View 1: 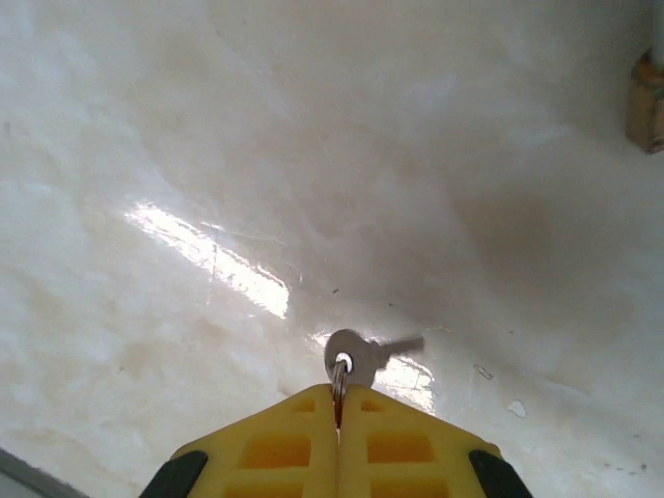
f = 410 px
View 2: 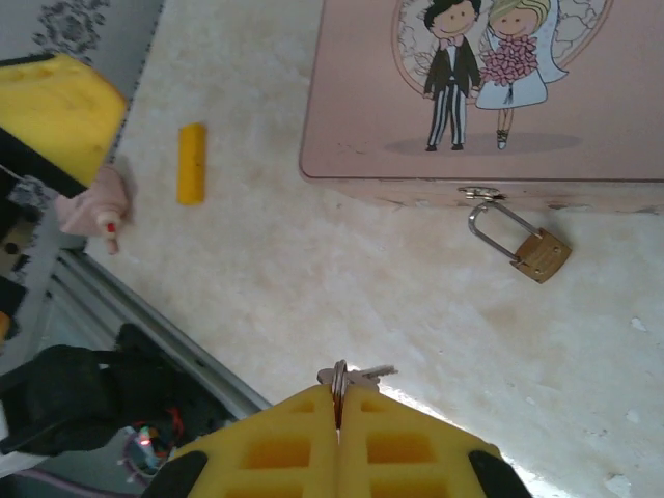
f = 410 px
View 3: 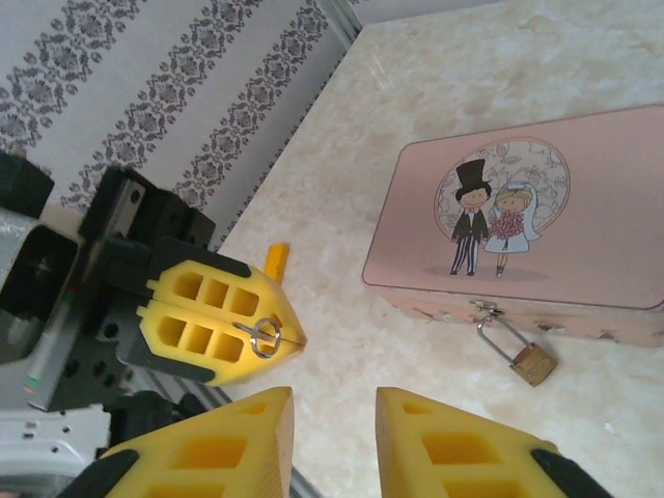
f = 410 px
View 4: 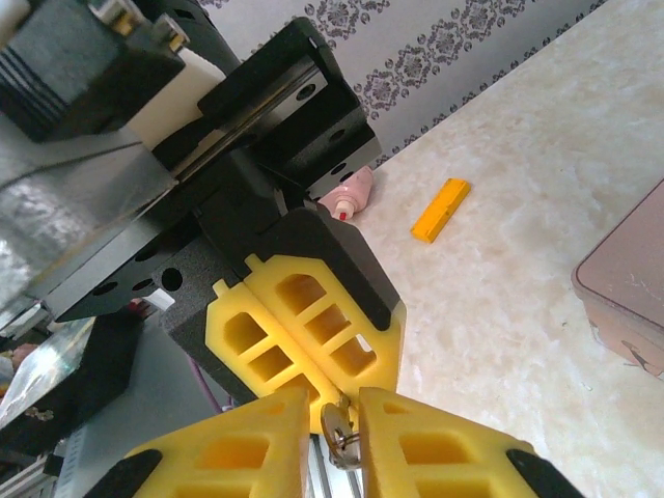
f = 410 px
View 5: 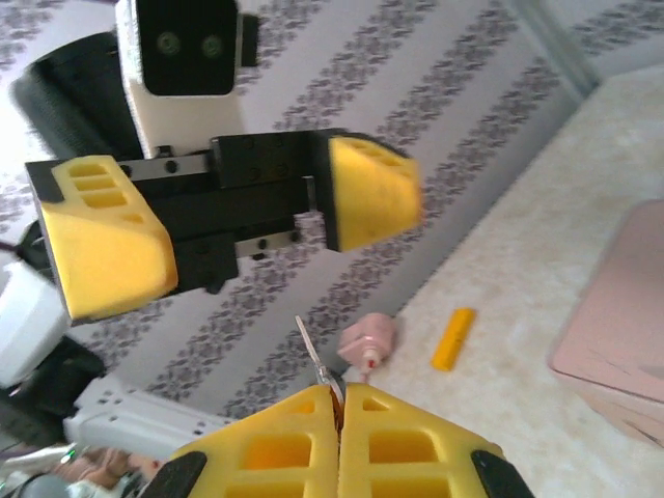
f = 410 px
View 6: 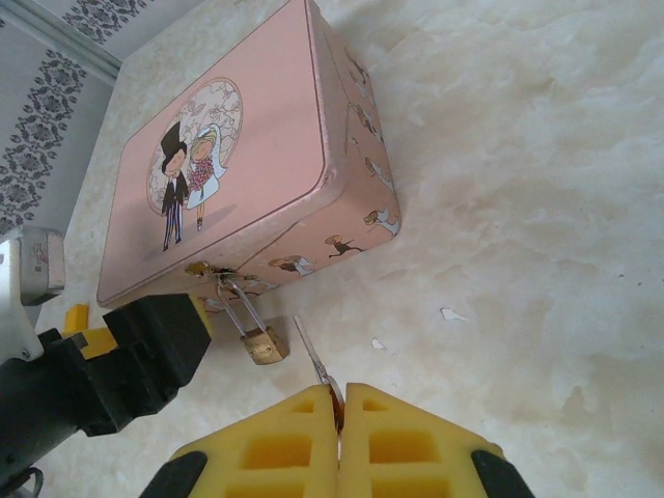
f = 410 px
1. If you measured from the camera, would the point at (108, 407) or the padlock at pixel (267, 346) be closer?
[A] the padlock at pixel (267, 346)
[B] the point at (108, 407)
B
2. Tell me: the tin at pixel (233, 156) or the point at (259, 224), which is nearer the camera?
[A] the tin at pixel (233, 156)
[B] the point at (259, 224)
B
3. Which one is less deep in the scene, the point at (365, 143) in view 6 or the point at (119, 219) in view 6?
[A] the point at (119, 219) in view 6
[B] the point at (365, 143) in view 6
B
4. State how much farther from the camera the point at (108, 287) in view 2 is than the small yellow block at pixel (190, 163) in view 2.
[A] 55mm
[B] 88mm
B
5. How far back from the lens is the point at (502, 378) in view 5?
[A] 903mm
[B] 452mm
B
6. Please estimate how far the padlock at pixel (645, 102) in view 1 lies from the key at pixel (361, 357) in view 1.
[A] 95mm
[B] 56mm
A
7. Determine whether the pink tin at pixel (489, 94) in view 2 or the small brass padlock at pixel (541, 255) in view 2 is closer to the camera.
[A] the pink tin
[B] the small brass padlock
A
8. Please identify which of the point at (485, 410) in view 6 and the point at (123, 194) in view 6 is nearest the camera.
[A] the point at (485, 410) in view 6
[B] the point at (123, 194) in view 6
A
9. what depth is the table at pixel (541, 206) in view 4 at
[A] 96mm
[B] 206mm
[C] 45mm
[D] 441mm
D
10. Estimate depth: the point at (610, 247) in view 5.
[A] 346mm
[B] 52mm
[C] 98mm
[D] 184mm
A
